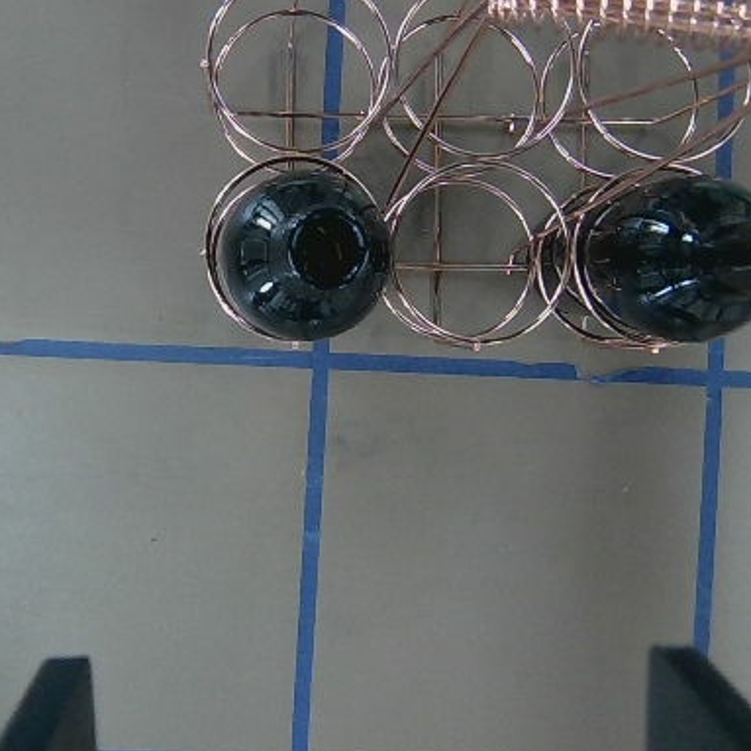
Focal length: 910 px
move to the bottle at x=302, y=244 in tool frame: 0.4 in left; 3.0 in up; 4.9 in forward
